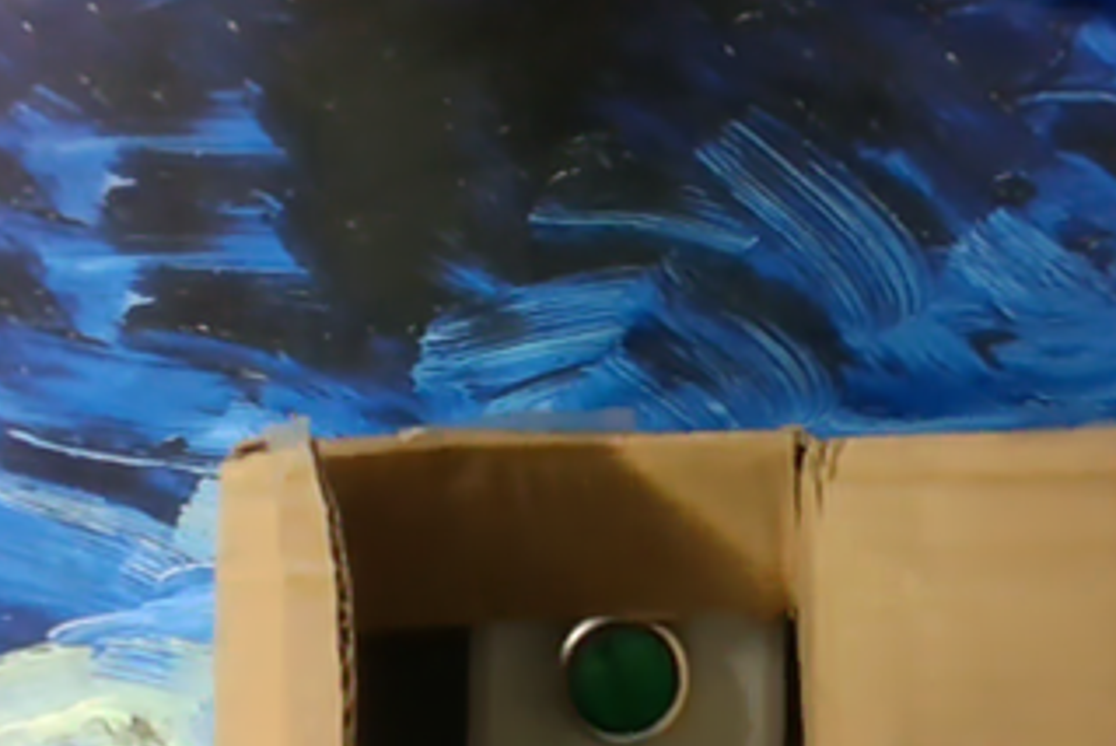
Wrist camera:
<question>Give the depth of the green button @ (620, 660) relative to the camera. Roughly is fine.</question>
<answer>Estimated at 33 centimetres.</answer>
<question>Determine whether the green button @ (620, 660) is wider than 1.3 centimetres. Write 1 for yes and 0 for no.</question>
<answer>1</answer>
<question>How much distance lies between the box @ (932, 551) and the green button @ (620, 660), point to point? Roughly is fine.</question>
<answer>It's about 8 centimetres.</answer>
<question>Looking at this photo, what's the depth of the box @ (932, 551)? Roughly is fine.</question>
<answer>That's 28 centimetres.</answer>
